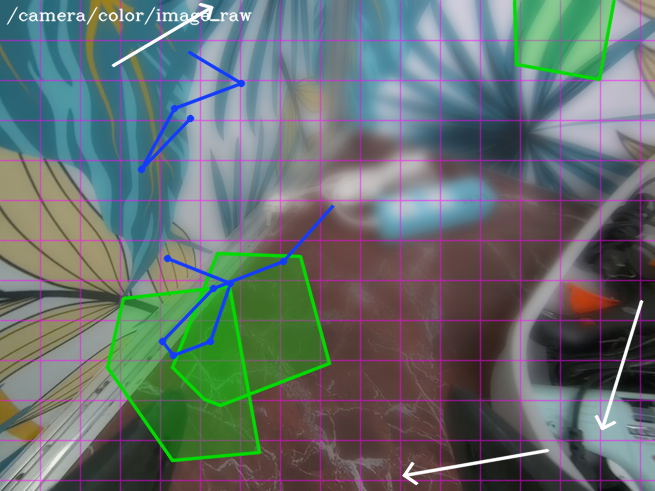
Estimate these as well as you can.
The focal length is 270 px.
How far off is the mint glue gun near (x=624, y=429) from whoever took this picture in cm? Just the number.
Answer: 20.7
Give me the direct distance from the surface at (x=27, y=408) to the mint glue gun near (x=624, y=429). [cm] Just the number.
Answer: 49.9
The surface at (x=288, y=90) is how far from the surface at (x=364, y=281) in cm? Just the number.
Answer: 29.4
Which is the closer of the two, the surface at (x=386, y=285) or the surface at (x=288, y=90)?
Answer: surface at (x=386, y=285)
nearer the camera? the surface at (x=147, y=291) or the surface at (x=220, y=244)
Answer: surface at (x=147, y=291)
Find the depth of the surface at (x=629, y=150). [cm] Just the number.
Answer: 38.7
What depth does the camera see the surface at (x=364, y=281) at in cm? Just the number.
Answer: 32.8
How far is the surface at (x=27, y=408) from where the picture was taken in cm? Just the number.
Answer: 24.7
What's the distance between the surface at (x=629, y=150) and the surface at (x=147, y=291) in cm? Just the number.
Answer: 64.6
